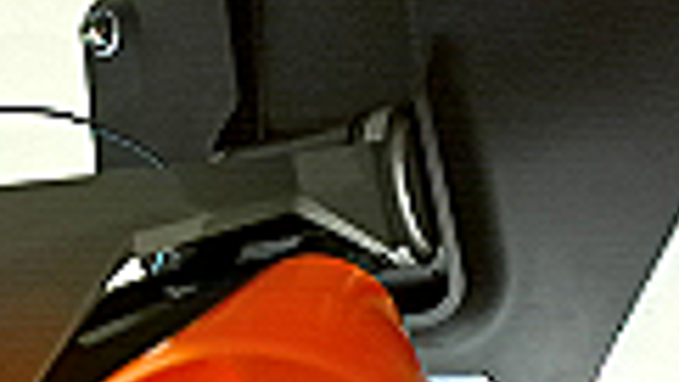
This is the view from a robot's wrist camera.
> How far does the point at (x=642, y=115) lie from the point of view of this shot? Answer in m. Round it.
0.35
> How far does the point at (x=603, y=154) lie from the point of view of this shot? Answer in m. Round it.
0.35
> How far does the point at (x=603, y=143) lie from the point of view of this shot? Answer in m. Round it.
0.35
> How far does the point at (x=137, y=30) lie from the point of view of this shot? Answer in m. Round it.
0.58
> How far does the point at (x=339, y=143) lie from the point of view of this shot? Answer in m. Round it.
0.36
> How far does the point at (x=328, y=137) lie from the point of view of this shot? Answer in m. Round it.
0.37
